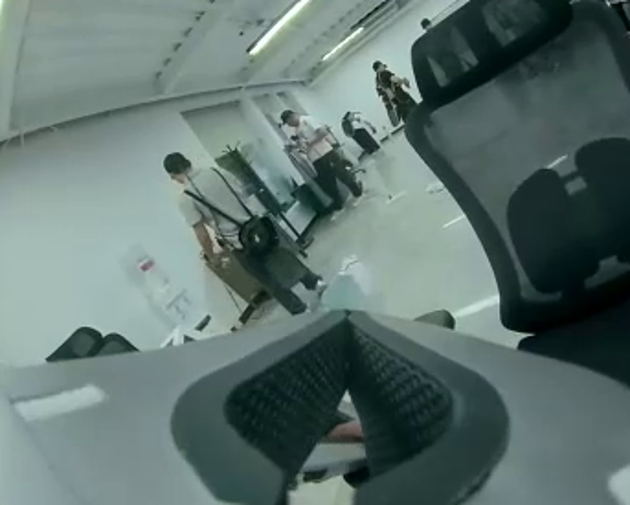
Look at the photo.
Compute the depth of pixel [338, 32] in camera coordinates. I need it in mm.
4108 millimetres
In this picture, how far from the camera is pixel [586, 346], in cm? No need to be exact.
37 centimetres
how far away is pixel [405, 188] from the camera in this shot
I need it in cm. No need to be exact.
314 centimetres
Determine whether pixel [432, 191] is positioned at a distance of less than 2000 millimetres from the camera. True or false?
false
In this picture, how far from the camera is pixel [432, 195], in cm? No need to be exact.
248 centimetres
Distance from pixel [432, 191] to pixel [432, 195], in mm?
71 millimetres
